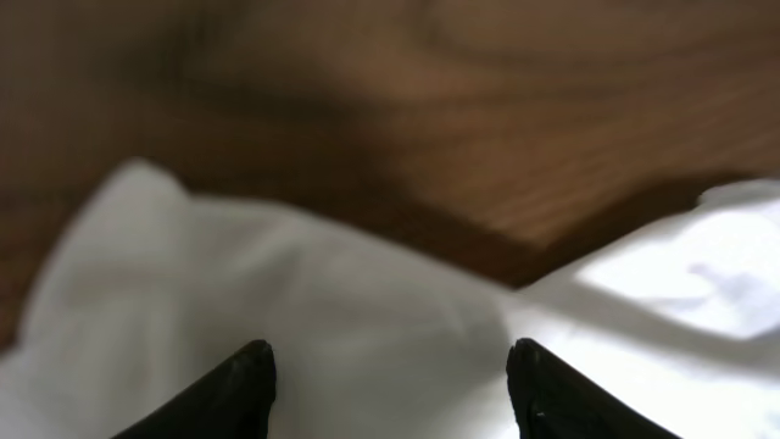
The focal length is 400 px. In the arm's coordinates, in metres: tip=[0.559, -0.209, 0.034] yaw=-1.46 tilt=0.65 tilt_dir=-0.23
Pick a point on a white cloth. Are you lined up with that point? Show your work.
White cloth: pixel (183, 274)
Spot straight below the gripper: (362, 338)
Gap right in the picture ~ -0.056 m
Gap up in the picture ~ 0.019 m
Picture right, in the arm's axes = (cos(yaw), sin(yaw)) = (cos(-1.46), sin(-1.46)) = (0.111, -0.994)
Picture up, in the arm's axes = (-sin(yaw), cos(yaw)) = (0.994, 0.111)
Move = gap right * picture right + gap up * picture up = -0.056 * (0.111, -0.994) + 0.019 * (0.994, 0.111) = (0.013, 0.058) m
Goal = tip + move = (0.559, -0.209) + (0.013, 0.058) = (0.572, -0.151) m
Distance to move = sqrt(0.013**2 + 0.058**2) = 0.059 m
Lined up (within 0.02 m)? 0.059 >= 0.02, so no
